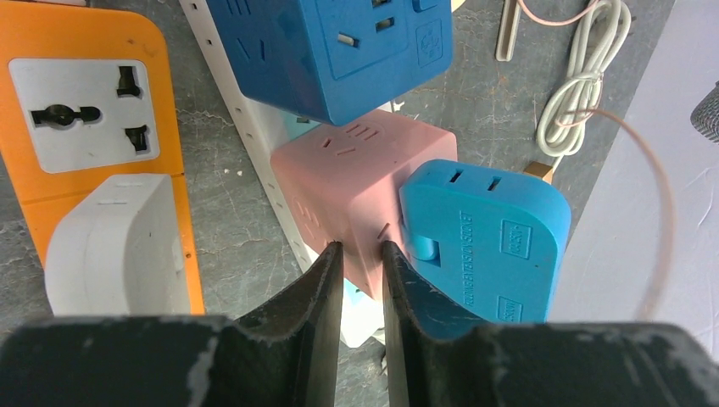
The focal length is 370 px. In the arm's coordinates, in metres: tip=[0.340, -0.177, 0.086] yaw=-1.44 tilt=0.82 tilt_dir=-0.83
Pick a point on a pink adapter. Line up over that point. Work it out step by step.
Pink adapter: pixel (342, 167)
Spot straight below the gripper: (310, 219)
Gap right in the picture ≈ 0.000 m
Gap up in the picture ≈ 0.033 m
Picture right, in the arm's axes = (cos(yaw), sin(yaw)) = (cos(-1.44), sin(-1.44)) = (0.130, -0.991)
Picture up, in the arm's axes = (-sin(yaw), cos(yaw)) = (0.991, 0.130)
Move = gap right × picture right + gap up × picture up = 0.000 × (0.130, -0.991) + 0.033 × (0.991, 0.130) = (0.033, 0.004) m
Target = tip + move = (0.340, -0.177) + (0.033, 0.004) = (0.373, -0.173) m
Length of the move = √(0.033² + 0.004²) = 0.033 m
Lined up to begin with (within 0.02 m)? 0.033 ≥ 0.02, so no
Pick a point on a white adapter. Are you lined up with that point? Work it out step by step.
White adapter: pixel (83, 97)
Spot straight below the gripper: (310, 219)
Gap right in the picture ≈ -0.070 m
Gap up in the picture ≈ 0.063 m
Picture right, in the arm's axes = (cos(yaw), sin(yaw)) = (cos(-1.44), sin(-1.44)) = (0.130, -0.991)
Picture up, in the arm's axes = (-sin(yaw), cos(yaw)) = (0.991, 0.130)
Move = gap right × picture right + gap up × picture up = -0.070 × (0.130, -0.991) + 0.063 × (0.991, 0.130) = (0.053, 0.078) m
Target = tip + move = (0.340, -0.177) + (0.053, 0.078) = (0.393, -0.099) m
Length of the move = √(0.053² + 0.078²) = 0.094 m
Lined up (within 0.02 m)? 0.094 ≥ 0.02, so no
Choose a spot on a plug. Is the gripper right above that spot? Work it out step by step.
Plug: pixel (487, 216)
Spot straight below the gripper: (310, 219)
Gap right in the picture ≈ 0.013 m
Gap up in the picture ≈ 0.029 m
Picture right, in the arm's axes = (cos(yaw), sin(yaw)) = (cos(-1.44), sin(-1.44)) = (0.130, -0.991)
Picture up, in the arm's axes = (-sin(yaw), cos(yaw)) = (0.991, 0.130)
Move = gap right × picture right + gap up × picture up = 0.013 × (0.130, -0.991) + 0.029 × (0.991, 0.130) = (0.030, -0.009) m
Target = tip + move = (0.340, -0.177) + (0.030, -0.009) = (0.370, -0.186) m
Length of the move = √(0.030² + (-0.009)²) = 0.031 m
Lined up (within 0.02 m)? 0.031 ≥ 0.02, so no
